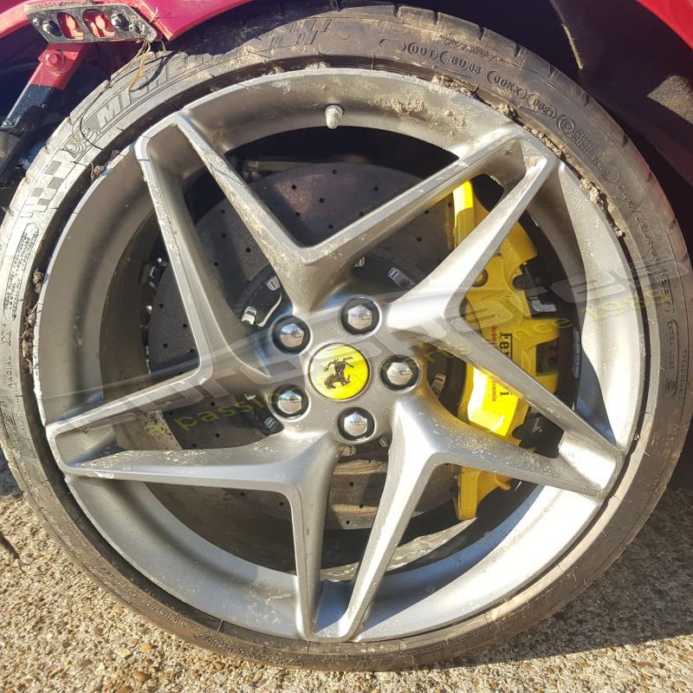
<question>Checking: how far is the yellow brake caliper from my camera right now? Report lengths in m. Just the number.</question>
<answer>0.614</answer>
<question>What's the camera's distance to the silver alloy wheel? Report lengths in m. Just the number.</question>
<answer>0.568</answer>
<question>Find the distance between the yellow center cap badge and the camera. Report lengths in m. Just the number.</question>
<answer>0.565</answer>
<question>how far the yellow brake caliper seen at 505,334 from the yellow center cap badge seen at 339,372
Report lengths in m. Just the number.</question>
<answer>0.166</answer>
